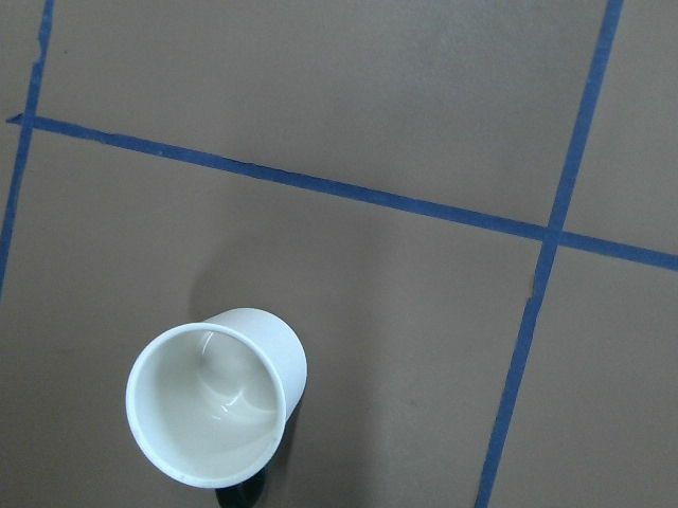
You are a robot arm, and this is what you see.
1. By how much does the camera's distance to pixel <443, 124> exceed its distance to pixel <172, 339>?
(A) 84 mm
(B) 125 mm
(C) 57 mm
(C)
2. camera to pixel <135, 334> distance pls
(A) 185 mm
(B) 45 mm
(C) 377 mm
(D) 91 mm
(C)
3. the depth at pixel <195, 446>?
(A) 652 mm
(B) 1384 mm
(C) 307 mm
(C)
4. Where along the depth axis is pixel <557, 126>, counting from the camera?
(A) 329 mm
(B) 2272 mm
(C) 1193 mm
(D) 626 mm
(A)
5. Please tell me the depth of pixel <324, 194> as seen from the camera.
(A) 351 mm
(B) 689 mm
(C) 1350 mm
(A)
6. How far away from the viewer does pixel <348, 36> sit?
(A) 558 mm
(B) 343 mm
(B)
